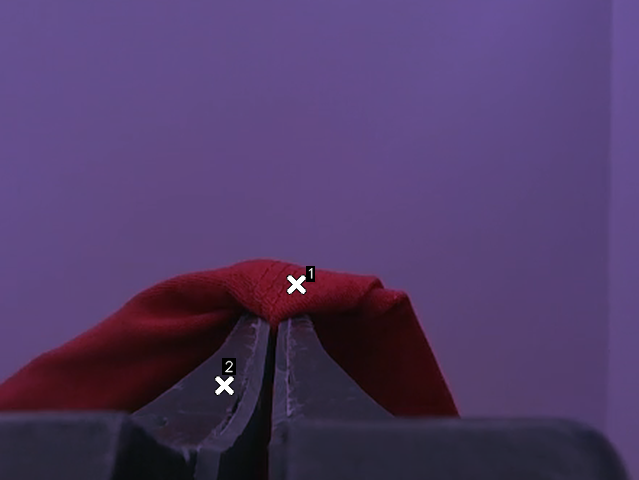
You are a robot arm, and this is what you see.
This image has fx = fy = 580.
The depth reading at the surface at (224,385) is 9cm.
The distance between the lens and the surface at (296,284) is 13cm.
